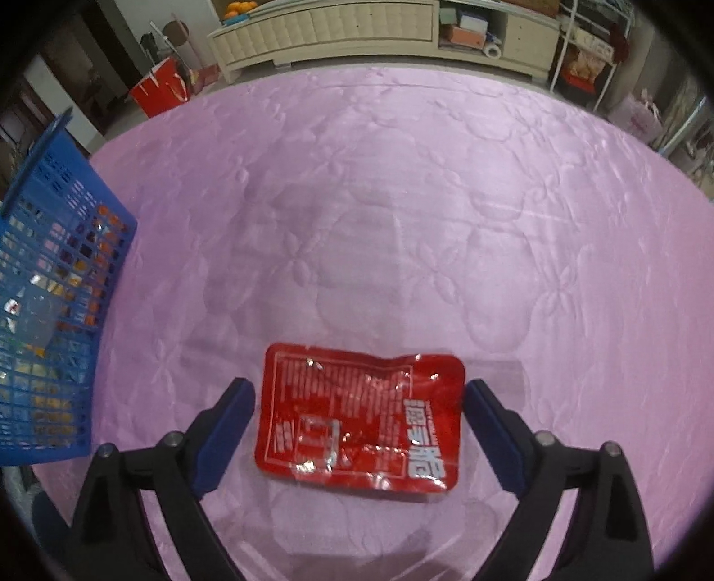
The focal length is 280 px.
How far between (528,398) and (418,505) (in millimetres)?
67

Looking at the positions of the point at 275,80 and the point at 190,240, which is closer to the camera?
the point at 190,240

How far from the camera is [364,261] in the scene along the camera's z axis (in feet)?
0.430

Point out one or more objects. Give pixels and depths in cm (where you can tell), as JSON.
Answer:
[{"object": "basket", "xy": [47, 291]}, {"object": "red snack packet", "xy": [359, 415], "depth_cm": 9.7}, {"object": "pink quilted cover", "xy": [402, 201], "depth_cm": 14.1}]

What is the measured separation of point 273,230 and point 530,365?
14.7 cm

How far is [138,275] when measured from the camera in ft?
0.492

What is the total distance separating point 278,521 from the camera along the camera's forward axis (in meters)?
0.090

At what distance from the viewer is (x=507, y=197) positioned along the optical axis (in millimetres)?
135

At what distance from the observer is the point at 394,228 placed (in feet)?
0.445

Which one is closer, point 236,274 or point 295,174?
point 236,274

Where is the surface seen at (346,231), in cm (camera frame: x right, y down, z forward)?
(-0.5, -3.0, 13.8)

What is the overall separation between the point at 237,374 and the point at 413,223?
0.375 ft

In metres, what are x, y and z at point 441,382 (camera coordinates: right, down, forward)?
(0.034, 0.036, 0.102)

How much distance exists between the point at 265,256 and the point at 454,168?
0.392ft

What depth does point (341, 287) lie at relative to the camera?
12.8cm

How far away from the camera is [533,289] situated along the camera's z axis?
0.115 metres

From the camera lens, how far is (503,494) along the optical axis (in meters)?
0.084

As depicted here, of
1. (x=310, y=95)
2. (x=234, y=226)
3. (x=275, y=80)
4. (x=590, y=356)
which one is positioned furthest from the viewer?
(x=275, y=80)
